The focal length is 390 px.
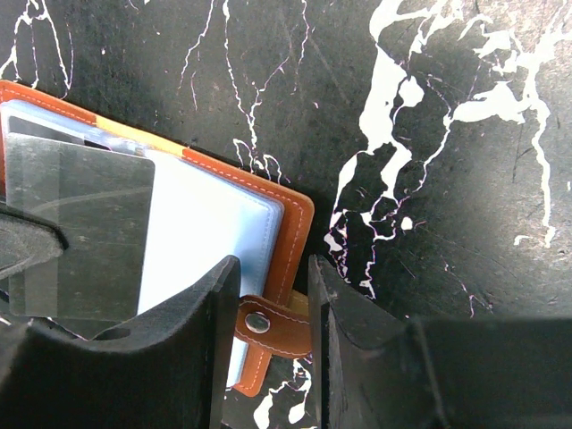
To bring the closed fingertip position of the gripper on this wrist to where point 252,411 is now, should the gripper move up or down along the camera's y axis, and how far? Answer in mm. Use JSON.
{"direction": "down", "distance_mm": 81}

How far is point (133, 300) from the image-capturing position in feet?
0.59

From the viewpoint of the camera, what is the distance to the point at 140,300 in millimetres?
181

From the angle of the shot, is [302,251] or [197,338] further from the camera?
[302,251]

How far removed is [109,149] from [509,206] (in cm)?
15.2

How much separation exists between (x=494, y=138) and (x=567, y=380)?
0.330ft

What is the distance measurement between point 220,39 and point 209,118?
0.03 metres

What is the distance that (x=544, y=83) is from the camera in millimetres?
106

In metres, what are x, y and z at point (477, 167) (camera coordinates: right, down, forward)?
(0.060, -0.015, 0.119)

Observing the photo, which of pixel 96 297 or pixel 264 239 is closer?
pixel 264 239

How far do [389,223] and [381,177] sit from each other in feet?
0.06

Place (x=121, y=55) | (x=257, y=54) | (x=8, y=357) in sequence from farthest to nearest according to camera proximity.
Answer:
(x=121, y=55) → (x=257, y=54) → (x=8, y=357)

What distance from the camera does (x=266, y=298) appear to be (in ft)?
0.51

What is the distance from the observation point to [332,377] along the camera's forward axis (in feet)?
0.27

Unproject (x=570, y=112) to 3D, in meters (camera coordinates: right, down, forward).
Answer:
(0.079, -0.029, 0.106)

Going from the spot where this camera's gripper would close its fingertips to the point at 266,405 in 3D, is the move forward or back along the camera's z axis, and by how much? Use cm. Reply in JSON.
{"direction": "forward", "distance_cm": 4.0}

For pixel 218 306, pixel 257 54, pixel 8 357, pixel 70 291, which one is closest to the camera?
pixel 8 357

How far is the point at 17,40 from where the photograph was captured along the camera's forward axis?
17.1 cm

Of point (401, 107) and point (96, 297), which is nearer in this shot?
point (401, 107)

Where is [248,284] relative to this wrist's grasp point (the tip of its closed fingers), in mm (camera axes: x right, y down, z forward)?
(-9, 9, 5)

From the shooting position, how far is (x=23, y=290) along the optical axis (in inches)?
6.78

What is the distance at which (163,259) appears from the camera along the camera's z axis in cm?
16.9

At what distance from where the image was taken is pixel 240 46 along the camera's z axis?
5.31 inches

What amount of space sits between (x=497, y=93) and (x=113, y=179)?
0.14m

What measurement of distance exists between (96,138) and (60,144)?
0.044 ft

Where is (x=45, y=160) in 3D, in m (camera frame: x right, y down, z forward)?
(-0.096, -0.022, 0.155)

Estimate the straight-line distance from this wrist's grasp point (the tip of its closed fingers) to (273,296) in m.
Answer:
0.01
